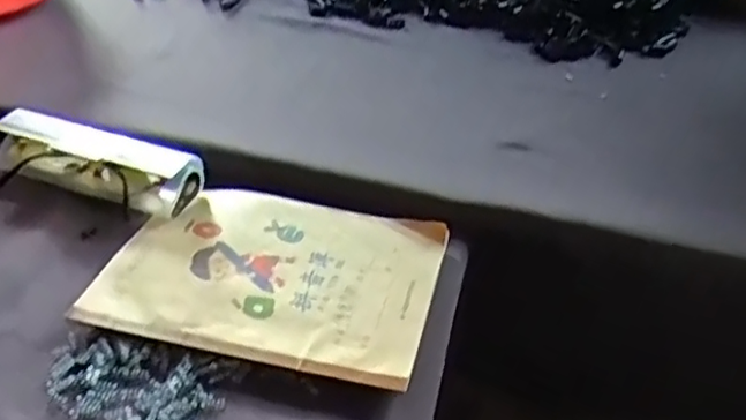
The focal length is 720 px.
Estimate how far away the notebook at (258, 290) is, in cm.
47.1
